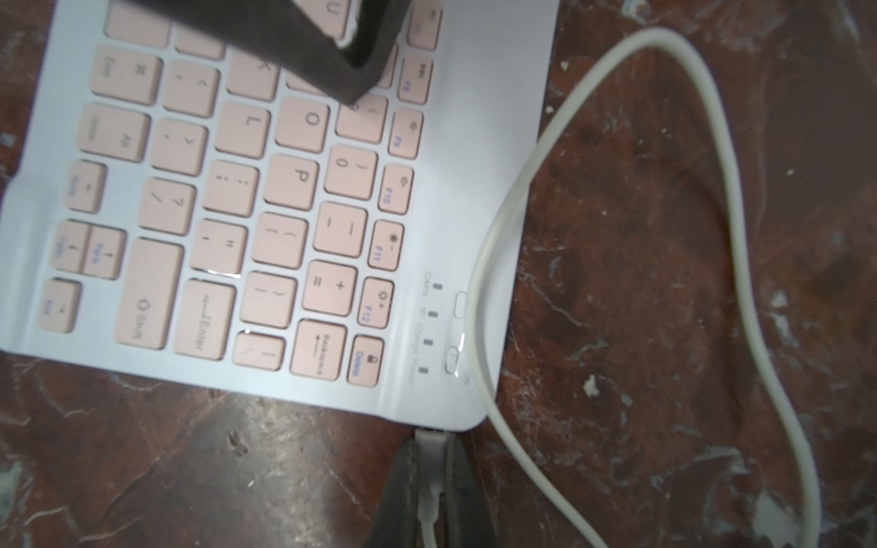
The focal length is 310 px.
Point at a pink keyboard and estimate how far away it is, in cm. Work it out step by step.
Position in the image: (132, 76)
Opposite edges: (76, 135), (411, 196)
Size in pixels = sqrt((411 - 76)**2 + (196 - 135)**2) = 341 px
Physical size ~ 10.0 cm
Distance from the camera = focal length * physical size / size in pixels = 310 * 10.0 / 341 = 9.1 cm
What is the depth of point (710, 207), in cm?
10.5
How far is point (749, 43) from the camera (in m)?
0.107
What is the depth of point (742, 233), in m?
0.105
